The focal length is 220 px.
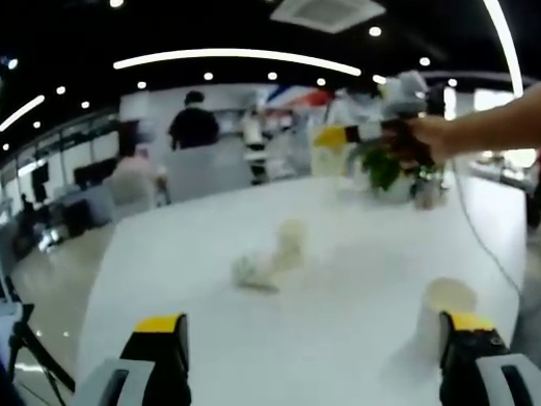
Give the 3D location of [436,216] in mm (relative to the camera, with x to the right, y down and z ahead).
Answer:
(574, 37, 615)

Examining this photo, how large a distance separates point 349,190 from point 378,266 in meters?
0.63

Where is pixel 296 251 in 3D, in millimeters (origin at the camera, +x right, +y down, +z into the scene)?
(49, 93, 414)

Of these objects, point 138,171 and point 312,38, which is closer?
point 138,171

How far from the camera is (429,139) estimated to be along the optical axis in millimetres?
273

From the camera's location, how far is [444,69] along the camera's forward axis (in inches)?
110.65

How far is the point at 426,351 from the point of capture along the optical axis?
0.18 m

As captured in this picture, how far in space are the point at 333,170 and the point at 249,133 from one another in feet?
13.66

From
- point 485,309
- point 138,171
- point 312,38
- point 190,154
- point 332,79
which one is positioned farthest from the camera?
point 332,79

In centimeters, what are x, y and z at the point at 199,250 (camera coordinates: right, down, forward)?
(-18.8, 12.0, 55.3)

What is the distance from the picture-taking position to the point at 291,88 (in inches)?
204.51

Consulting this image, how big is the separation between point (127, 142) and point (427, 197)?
303.5cm

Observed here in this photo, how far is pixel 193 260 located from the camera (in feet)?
1.67

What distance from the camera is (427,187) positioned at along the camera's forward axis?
691mm

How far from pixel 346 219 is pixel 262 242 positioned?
279mm

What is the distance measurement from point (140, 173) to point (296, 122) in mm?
3863

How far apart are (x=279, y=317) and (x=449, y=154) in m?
0.39

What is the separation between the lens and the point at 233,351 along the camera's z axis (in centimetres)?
25.4

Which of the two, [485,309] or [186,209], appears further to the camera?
[186,209]

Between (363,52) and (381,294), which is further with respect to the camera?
(363,52)

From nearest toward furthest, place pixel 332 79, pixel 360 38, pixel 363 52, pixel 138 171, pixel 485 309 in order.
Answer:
pixel 485 309 < pixel 138 171 < pixel 360 38 < pixel 363 52 < pixel 332 79

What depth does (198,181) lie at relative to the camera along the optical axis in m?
1.12

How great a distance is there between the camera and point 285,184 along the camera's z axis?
1.21 m
